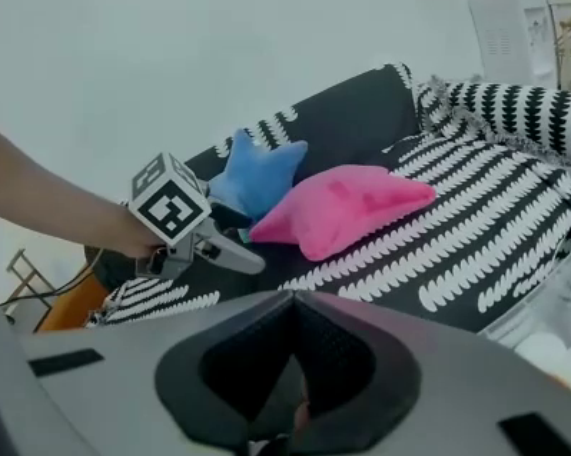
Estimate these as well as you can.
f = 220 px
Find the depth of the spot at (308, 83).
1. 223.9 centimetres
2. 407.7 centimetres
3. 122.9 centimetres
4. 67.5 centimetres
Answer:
4
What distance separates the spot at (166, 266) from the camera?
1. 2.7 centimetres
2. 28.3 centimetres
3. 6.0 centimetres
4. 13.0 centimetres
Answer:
2
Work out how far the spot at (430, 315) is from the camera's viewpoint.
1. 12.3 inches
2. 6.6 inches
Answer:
1
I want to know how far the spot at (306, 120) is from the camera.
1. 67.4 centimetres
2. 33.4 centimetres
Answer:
1
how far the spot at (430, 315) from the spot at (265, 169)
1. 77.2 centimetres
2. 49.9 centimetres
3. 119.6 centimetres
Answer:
2
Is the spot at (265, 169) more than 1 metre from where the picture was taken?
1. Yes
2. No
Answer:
2
